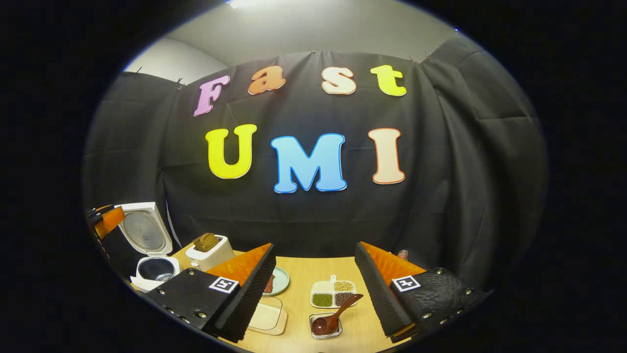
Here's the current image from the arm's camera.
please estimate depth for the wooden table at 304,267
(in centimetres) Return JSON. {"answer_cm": 58.2}
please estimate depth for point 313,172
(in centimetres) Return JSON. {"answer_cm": 70.8}
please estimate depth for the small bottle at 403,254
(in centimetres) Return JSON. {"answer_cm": 34.3}
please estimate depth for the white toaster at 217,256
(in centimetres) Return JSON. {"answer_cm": 47.1}
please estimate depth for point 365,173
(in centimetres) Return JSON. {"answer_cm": 69.6}
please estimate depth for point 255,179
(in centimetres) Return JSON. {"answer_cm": 72.2}
